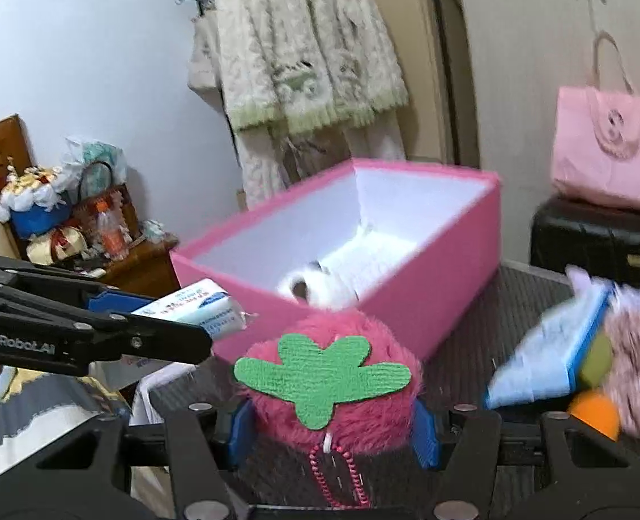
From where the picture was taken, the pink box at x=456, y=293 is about 37.6 centimetres away.
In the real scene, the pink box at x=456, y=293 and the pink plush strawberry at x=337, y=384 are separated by 28.2 centimetres, point to point.
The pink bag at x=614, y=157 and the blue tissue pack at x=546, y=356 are 78.8 centimetres apart.
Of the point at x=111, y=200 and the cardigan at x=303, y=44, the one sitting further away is the point at x=111, y=200.
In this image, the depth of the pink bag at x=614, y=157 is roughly 77.7 centimetres.
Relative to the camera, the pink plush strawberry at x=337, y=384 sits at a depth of 12.1 centimetres.
